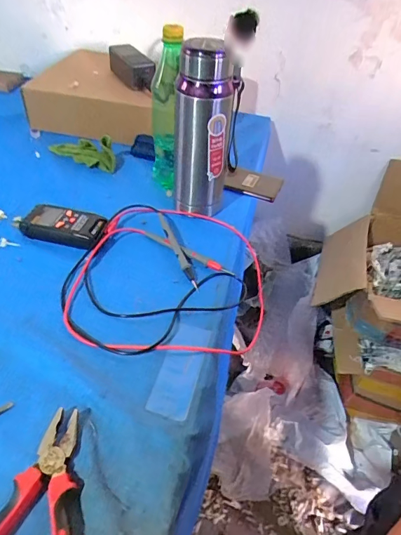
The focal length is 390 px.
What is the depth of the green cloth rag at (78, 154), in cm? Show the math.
Edge pixels: (49, 147), (116, 165)
Physical size ≈ 12.7 cm
Apparent size = √((116 − 49)² + (165 − 147)²) = 69 px
Depth = focal length × physical size / apparent size = 390 × 12.7 / 69 = 71.8 cm
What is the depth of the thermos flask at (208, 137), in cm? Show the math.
Edge pixels: (207, 37), (201, 214)
Physical size ≈ 25.5 cm
Apparent size = √((207 − 201)² + (214 − 37)²) = 177 px
Depth = focal length × physical size / apparent size = 390 × 25.5 / 177 = 56.2 cm
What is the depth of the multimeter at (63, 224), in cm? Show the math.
Edge pixels: (21, 218), (101, 235)
Physical size ≈ 11.8 cm
Apparent size = √((101 − 21)² + (235 − 218)²) = 82 px
Depth = focal length × physical size / apparent size = 390 × 11.8 / 82 = 56.1 cm
